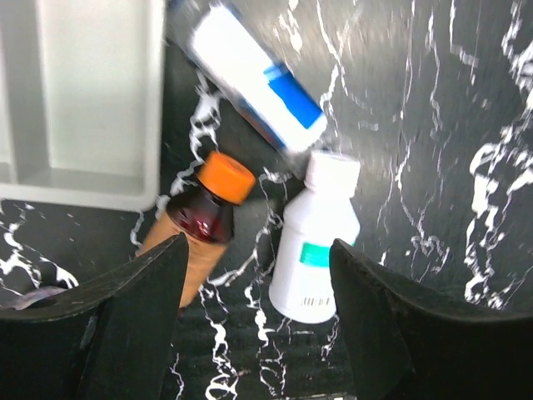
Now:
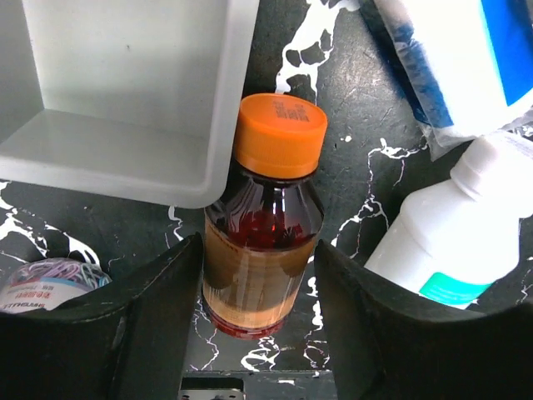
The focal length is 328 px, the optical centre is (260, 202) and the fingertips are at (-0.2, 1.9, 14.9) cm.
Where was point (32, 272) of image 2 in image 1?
[26, 300]
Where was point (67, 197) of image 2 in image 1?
[59, 229]
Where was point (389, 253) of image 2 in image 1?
[284, 247]
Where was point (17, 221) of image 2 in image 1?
[20, 256]
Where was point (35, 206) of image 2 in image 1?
[35, 240]
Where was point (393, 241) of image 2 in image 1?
[284, 235]
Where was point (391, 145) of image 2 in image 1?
[271, 171]
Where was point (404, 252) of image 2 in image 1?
[289, 240]
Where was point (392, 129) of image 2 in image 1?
[269, 161]
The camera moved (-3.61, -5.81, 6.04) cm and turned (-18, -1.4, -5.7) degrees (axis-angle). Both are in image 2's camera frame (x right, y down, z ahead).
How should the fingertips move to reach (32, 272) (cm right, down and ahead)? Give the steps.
Match in image 1: (26, 300)
Lens distortion: small
Corrected for the turn = (26, 300) rotated by (18, 1.4, 5.7) degrees = (42, 172)
Shift in y = 172 - 272 = -100 px
Pixels from centre = 172 - 202 = -30 px
Depth = (focal length × move down - pixels from centre × move ahead) / shift = (328 × (-5.81) - (-30) × 6.04) / (-100) = (-1905.68 - (-181.2)) / (-100) = -1724.48 / (-100) = 17.2 cm
Right of the camera ≈ -12.2 cm
Down from the camera ≈ 3.8 cm
From the fingertips = (right, down, depth) - fingertips = (-12.2, 3.8, 17.2) - (-0.2, 1.9, 14.9) = (-12.0, 1.9, 2.3) cm
Would the fingertips close on that exact spot? no
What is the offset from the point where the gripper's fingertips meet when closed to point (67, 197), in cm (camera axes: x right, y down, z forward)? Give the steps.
Match in image 1: (59, 229)
Lens distortion: small
Corrected for the turn = (59, 229) rotated by (18, 1.4, 5.7) degrees = (67, 105)
Shift in y = 105 - 197 = -92 px
Pixels from centre = 105 - 202 = -97 px
Depth = (focal length × move down - pixels from centre × move ahead) / shift = (328 × (-5.81) - (-97) × 6.04) / (-92) = (-1905.68 - (-585.88)) / (-92) = -1319.8 / (-92) = 14.3 cm
Right of the camera = (x - centre x) × depth / focal length = (67 - 260) × 14.3 / 328 = -8.4 cm
Down from the camera = (y - centre y) × depth / focal length = (197 - 202) × 14.3 / 328 = -0.2 cm
From the fingertips = (right, down, depth) - fingertips = (-8.4, -0.2, 14.3) - (-0.2, 1.9, 14.9) = (-8.2, -2.1, -0.6) cm
Would the fingertips close on that exact spot? no
